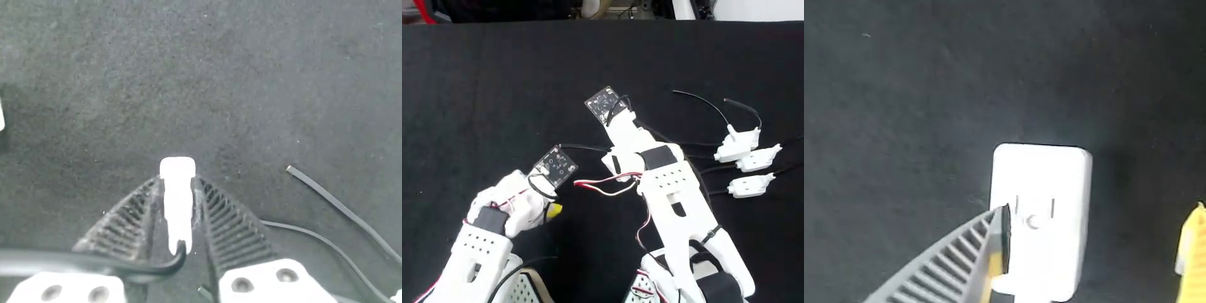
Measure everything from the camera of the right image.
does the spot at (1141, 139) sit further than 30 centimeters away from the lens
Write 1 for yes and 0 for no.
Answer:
0
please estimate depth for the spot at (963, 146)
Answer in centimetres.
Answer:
17.1 centimeters
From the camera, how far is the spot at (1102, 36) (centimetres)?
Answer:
15.6 centimeters
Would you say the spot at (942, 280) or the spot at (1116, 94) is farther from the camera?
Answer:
the spot at (1116, 94)
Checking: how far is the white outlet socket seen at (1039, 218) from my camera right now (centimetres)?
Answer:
13.4 centimeters
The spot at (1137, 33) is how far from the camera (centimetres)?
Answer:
15.2 centimeters
